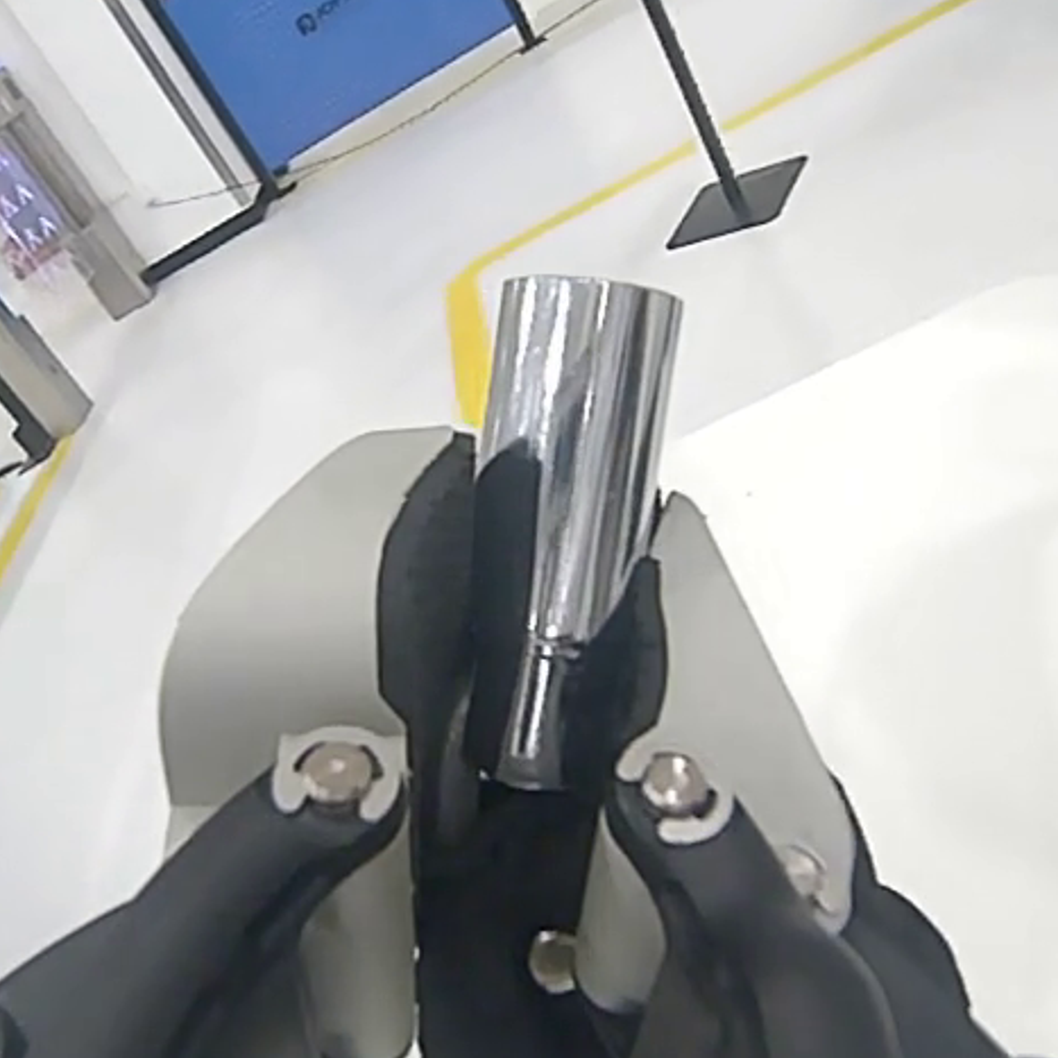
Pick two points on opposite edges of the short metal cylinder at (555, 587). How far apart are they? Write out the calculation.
Physical size ≈ 5.1 cm
Edges: (532, 790), (591, 279)
Size in pixels = √((591 − 532)² + (790 − 279)²) = 514 px
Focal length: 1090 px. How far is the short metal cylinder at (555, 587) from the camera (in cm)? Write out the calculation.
Depth = focal length × physical size ÷ size in pixels = 1090 × 5.1 ÷ 514 = 10.8 cm
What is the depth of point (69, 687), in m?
2.397
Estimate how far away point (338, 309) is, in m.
3.495
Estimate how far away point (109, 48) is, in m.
4.742
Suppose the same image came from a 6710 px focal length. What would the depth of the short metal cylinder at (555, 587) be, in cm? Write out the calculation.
Depth = focal length × physical size ÷ size in pixels = 6710 × 5.1 ÷ 514 = 66.6 cm
